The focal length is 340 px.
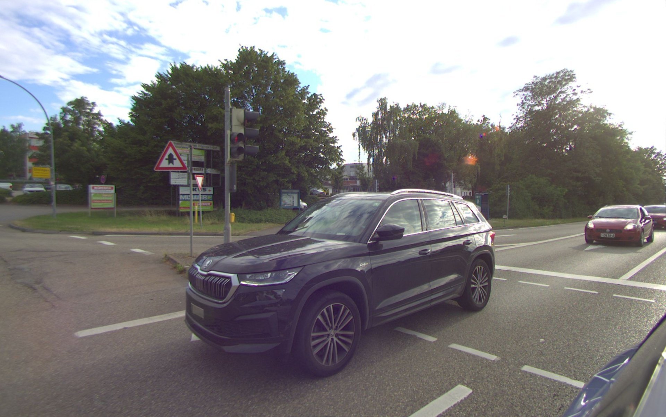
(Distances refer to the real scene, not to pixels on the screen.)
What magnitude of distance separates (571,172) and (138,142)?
4431cm

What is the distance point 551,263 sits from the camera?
8416 mm

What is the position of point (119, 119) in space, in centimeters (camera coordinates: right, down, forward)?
(-1622, -633, 2671)

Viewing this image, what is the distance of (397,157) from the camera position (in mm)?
41612

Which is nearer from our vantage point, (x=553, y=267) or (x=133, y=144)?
(x=553, y=267)

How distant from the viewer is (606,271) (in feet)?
23.9

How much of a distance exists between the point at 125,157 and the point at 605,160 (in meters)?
54.1

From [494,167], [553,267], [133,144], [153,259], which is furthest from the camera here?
[494,167]

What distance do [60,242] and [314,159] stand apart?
19.4 m

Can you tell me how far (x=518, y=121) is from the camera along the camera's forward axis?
43633 millimetres

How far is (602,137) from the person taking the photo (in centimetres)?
4450

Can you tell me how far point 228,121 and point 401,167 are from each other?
39502mm

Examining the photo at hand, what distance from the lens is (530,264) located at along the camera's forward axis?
8.20 metres

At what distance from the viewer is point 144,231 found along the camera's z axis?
15568 mm

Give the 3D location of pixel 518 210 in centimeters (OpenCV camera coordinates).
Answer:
(1772, 57, 3221)

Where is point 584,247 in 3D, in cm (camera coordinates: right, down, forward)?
(851, 138, 1144)

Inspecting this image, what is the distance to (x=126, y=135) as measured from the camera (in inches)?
963

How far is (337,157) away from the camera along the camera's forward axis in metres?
29.7

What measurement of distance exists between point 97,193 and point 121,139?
3.82 metres

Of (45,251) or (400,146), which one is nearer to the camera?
(45,251)

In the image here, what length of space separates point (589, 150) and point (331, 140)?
97.1 ft

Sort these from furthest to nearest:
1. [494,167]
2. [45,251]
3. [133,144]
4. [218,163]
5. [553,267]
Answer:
[494,167]
[218,163]
[133,144]
[45,251]
[553,267]

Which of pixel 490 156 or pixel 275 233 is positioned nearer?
pixel 275 233
